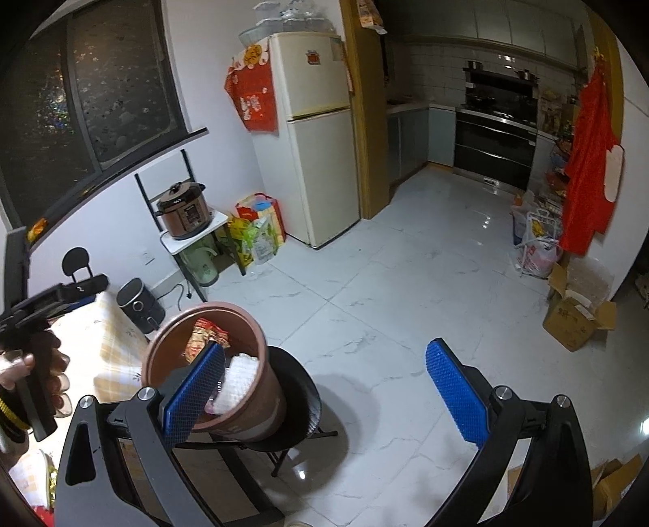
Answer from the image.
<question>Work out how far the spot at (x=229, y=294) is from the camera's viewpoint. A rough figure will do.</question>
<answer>147 cm</answer>
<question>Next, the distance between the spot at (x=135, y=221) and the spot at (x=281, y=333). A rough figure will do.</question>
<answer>114 cm</answer>
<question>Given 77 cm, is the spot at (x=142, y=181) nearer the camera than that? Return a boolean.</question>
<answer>false</answer>
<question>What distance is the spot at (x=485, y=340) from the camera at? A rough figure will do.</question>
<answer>101 cm</answer>
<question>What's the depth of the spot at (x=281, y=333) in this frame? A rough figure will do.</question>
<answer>122 cm</answer>
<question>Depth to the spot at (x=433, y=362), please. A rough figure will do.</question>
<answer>10 cm</answer>
